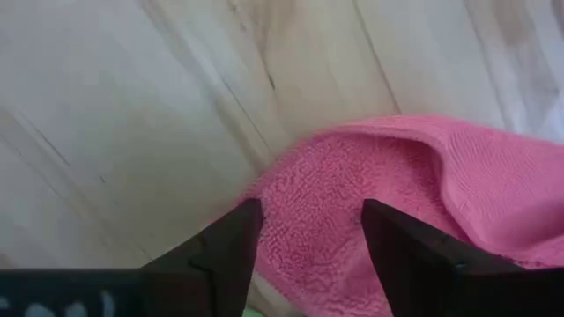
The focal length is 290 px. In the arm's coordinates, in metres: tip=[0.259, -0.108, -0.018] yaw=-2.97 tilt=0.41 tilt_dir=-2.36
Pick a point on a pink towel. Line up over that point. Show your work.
Pink towel: at (471, 176)
Going straight down, the gripper lands at: (311, 208)
Offset right in the image: about 0.073 m
Offset up in the image: about 0.010 m
Image right, in the arm's axes = (cos(yaw), sin(yaw)) = (cos(-2.97), sin(-2.97)) = (-0.985, -0.171)
Image up, in the arm's axes = (-sin(yaw), cos(yaw)) = (0.171, -0.985)
Move = offset right * image right + offset up * image up = 0.073 * (-0.985, -0.171) + 0.010 * (0.171, -0.985) = (-0.070, -0.022) m
Target = tip + move = (0.259, -0.108) + (-0.070, -0.022) = (0.189, -0.130) m
Distance to move = sqrt((-0.070)^2 + (-0.022)^2) = 0.073 m
Already lined up (within 0.02 m)? 0.073 >= 0.02, so no
